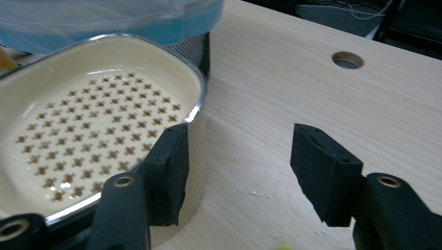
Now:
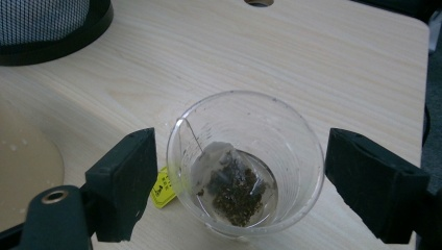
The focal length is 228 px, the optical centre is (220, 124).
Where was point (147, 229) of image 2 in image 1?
out of view
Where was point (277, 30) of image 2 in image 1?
[373, 97]
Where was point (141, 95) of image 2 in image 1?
[243, 161]
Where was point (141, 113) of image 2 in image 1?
[245, 181]
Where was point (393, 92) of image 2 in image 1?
out of view
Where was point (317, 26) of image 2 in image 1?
[417, 95]
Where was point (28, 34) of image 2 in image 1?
hidden
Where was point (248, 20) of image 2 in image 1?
[340, 84]
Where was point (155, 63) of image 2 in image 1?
[254, 126]
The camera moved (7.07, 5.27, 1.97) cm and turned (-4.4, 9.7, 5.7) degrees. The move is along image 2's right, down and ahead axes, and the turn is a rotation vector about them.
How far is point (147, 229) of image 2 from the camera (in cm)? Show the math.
In image 1: out of view, so can't triangulate
Estimated depth ~ 16.8 cm
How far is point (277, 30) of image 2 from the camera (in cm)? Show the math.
In image 1: (373, 97)
Lens distortion: small
Without the rotation = (373, 97) rotated by (4.4, -9.7, -5.7) degrees = (320, 70)
Disparity in x = 320 - 277 = 43 px
Pixels from centre = 320 - 220 = 100 px
Depth = (focal length * move right - pixels from centre * move ahead) / disparity = (228 * 7.07 - 100 * 1.97) / 43 = (1611.96 - 197) / 43 = 1414.96 / 43 = 32.9 cm
